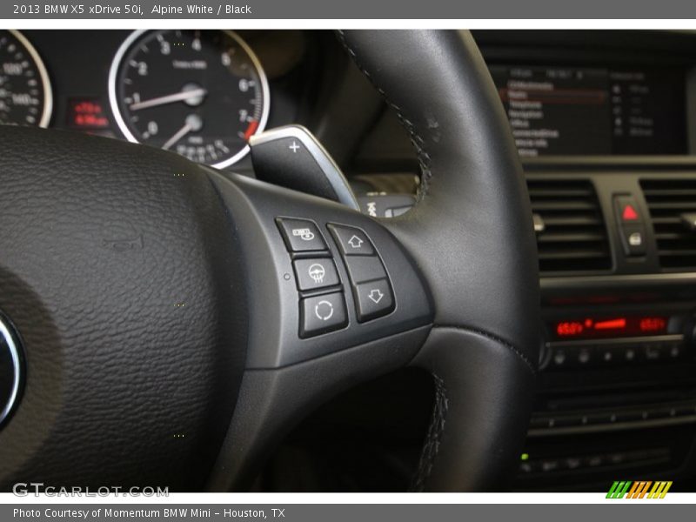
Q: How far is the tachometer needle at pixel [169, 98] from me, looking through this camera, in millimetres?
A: About 705 millimetres.
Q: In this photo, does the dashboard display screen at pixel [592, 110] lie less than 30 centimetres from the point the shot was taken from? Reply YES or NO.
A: NO.
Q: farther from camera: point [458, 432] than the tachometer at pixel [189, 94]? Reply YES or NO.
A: NO.
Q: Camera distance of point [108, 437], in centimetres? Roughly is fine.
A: About 37 centimetres.
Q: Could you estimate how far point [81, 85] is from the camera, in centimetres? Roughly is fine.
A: About 69 centimetres.
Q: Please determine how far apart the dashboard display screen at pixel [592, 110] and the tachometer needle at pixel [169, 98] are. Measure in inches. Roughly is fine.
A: About 12 inches.
